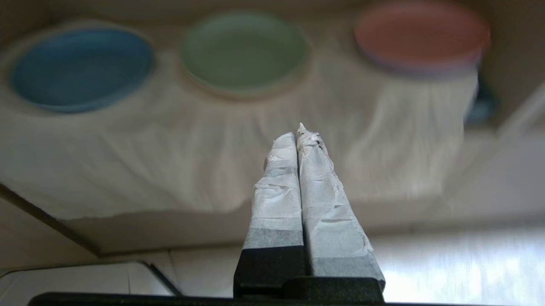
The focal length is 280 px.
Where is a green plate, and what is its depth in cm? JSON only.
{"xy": [243, 49], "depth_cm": 45.4}
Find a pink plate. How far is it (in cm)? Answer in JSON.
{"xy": [419, 35], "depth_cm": 46.3}
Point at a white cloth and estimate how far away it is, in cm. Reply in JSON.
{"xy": [163, 152], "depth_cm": 38.8}
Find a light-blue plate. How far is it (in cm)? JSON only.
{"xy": [86, 67], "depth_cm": 44.5}
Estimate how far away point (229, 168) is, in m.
0.41
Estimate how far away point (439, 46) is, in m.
0.43
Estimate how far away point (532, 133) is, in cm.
47.6
